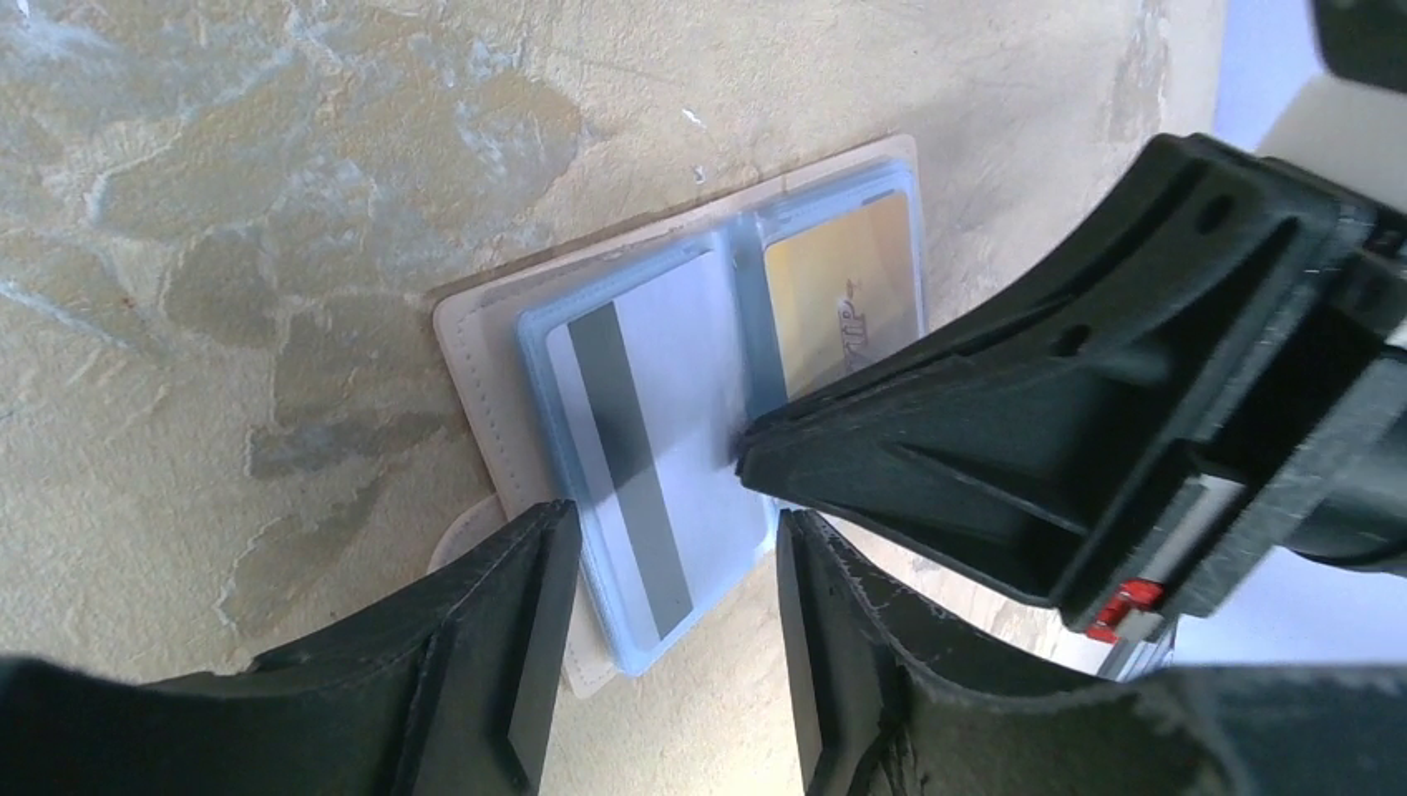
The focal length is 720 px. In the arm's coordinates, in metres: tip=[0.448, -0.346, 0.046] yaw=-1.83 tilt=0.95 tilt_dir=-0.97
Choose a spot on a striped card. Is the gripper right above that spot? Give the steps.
Striped card: at (647, 440)
Where the gripper would land: (614, 496)
Error right in the image ≈ 0.009 m
Error up in the image ≈ 0.012 m
Image right, in the arm's axes = (cos(yaw), sin(yaw)) = (cos(-1.83), sin(-1.83)) = (-0.256, -0.967)
Image up, in the arm's axes = (-sin(yaw), cos(yaw)) = (0.967, -0.256)
Move = error right × image right + error up × image up = 0.009 × (-0.256, -0.967) + 0.012 × (0.967, -0.256) = (0.009, -0.012) m
Target = tip + move = (0.448, -0.346) + (0.009, -0.012) = (0.457, -0.358) m
Length of the move = √(0.009² + (-0.012)²) = 0.015 m
Lined up (within 0.02 m)? 0.015 < 0.02, so yes
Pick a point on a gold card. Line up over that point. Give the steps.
Gold card: at (840, 291)
Where the gripper would land: (614, 496)
Error right in the image ≈ 0.066 m
Error up in the image ≈ 0.047 m
Image right, in the arm's axes = (cos(yaw), sin(yaw)) = (cos(-1.83), sin(-1.83)) = (-0.256, -0.967)
Image up, in the arm's axes = (-sin(yaw), cos(yaw)) = (0.967, -0.256)
Move = error right × image right + error up × image up = 0.066 × (-0.256, -0.967) + 0.047 × (0.967, -0.256) = (0.029, -0.076) m
Target = tip + move = (0.448, -0.346) + (0.029, -0.076) = (0.477, -0.422) m
Length of the move = √(0.029² + (-0.076)²) = 0.081 m
Lined up to begin with (within 0.02 m)? 0.081 ≥ 0.02, so no
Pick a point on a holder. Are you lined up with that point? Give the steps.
Holder: at (481, 373)
Where the gripper would land: (614, 496)
Error right in the image ≈ -0.029 m
Error up in the image ≈ 0.031 m
Image right, in the arm's axes = (cos(yaw), sin(yaw)) = (cos(-1.83), sin(-1.83)) = (-0.256, -0.967)
Image up, in the arm's axes = (-sin(yaw), cos(yaw)) = (0.967, -0.256)
Move = error right × image right + error up × image up = -0.029 × (-0.256, -0.967) + 0.031 × (0.967, -0.256) = (0.037, 0.020) m
Target = tip + move = (0.448, -0.346) + (0.037, 0.020) = (0.485, -0.326) m
Length of the move = √(0.037² + 0.020²) = 0.042 m
Lined up (within 0.02 m)? 0.042 ≥ 0.02, so no
